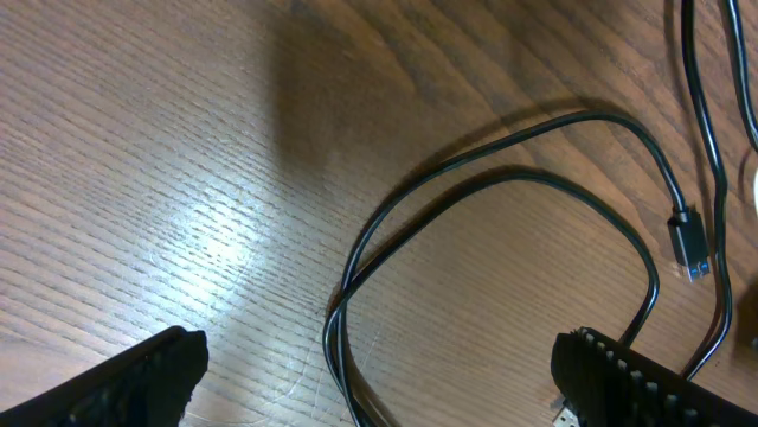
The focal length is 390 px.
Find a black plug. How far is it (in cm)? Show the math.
Location: (685, 223)
Endpoints: (674, 248), (707, 240)
Size in pixels = √((707 − 674)² + (248 − 240)²) = 34 px
Real size ≈ 1.8 cm
Distance from the camera = focal length × real size / size in pixels = 390 × 1.8 / 34 = 20.6 cm
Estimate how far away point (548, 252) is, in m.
0.198
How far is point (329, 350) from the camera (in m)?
0.196
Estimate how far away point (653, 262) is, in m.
0.209
